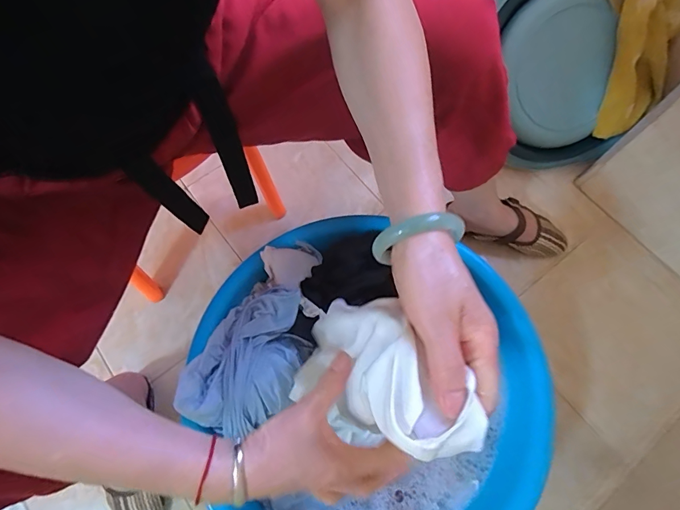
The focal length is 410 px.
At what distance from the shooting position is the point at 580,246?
802mm

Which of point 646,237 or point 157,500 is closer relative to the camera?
point 157,500

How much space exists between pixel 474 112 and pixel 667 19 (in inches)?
21.37

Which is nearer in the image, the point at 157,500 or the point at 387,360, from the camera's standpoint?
the point at 387,360

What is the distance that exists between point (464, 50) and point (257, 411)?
1.629 feet

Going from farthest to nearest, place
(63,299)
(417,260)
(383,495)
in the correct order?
(383,495) > (63,299) > (417,260)

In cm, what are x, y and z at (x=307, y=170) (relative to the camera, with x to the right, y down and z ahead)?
(-7.1, -18.2, 86.9)

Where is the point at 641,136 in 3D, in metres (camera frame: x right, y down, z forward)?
(0.525, -0.207, 0.713)

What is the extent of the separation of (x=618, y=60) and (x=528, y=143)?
194 millimetres

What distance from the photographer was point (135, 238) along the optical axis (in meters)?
0.537

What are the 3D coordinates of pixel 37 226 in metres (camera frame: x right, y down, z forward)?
(-0.296, -0.028, 0.393)

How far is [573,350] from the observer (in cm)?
73.5

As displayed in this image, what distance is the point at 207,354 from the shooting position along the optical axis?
1.830 ft

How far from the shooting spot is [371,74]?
317 millimetres

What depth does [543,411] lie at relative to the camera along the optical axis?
1.724 ft

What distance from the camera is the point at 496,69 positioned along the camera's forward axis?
1.430 ft

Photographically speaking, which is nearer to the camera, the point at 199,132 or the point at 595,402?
the point at 199,132

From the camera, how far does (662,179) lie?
72.3 cm

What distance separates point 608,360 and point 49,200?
86.5cm

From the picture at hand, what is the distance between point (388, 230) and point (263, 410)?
35.5 centimetres

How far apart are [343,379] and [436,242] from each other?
0.143 meters

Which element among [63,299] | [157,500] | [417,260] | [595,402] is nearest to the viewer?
[417,260]

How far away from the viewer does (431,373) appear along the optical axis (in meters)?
0.249
